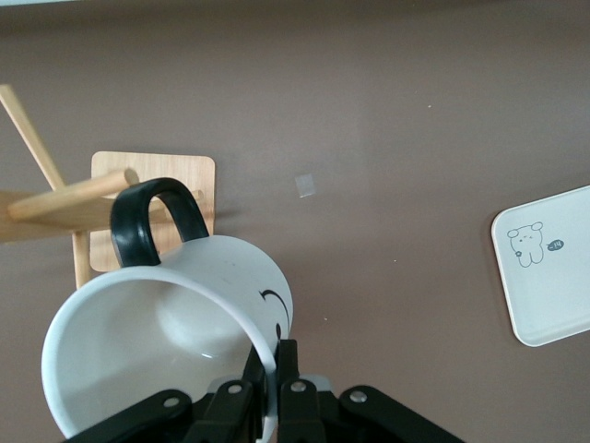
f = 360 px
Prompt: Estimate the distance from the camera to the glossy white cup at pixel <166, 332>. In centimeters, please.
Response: 20.4

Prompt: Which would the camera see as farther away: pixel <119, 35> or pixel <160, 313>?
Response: pixel <119, 35>

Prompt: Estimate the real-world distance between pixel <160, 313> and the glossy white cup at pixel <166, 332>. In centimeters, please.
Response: 1.2

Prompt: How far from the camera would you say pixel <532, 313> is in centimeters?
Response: 54.7

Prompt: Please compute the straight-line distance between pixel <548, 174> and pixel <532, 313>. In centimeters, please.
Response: 21.4

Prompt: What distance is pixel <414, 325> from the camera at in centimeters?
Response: 53.1

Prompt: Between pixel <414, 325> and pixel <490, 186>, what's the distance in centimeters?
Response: 23.8

